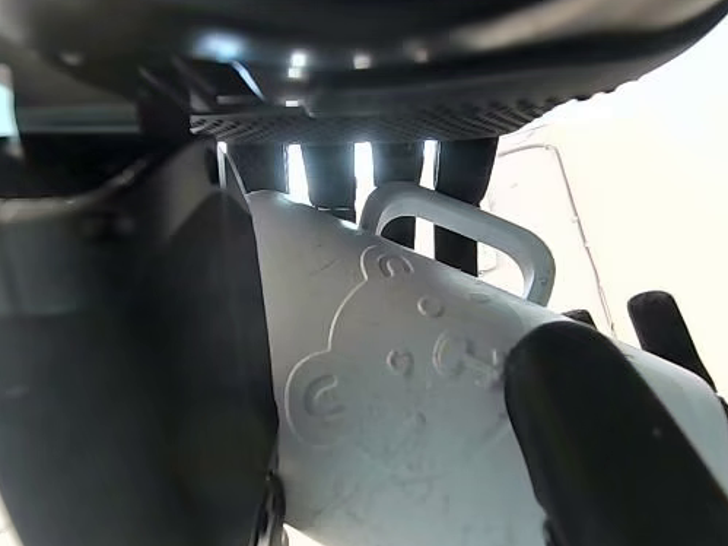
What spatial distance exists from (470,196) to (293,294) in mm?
70

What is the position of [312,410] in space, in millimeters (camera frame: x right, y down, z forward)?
(-9, 24, 76)

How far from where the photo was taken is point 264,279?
0.282 feet

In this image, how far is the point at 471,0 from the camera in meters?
0.045

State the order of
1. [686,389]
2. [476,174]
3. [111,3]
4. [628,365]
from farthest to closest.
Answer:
[476,174], [686,389], [628,365], [111,3]

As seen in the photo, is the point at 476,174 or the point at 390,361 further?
the point at 476,174

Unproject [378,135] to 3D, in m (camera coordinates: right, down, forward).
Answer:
(0.002, -0.025, 0.079)

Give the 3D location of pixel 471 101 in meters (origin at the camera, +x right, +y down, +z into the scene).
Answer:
(0.015, -0.024, 0.063)

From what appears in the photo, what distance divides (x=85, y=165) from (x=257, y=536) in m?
0.055

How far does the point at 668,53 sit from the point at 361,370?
63mm

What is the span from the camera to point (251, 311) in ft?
0.212

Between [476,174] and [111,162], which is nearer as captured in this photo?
[111,162]

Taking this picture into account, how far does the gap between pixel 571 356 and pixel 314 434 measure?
0.043 m

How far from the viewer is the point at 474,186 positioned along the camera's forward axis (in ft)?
0.418

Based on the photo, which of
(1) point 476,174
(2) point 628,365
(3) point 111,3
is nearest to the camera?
(3) point 111,3

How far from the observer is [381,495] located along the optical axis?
0.241 ft

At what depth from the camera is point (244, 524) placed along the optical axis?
0.062m

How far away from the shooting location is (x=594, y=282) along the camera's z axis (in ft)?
2.326

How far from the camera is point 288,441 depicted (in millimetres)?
75

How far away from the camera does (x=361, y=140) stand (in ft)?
0.276

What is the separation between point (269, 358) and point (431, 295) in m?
0.033

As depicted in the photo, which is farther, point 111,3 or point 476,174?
point 476,174
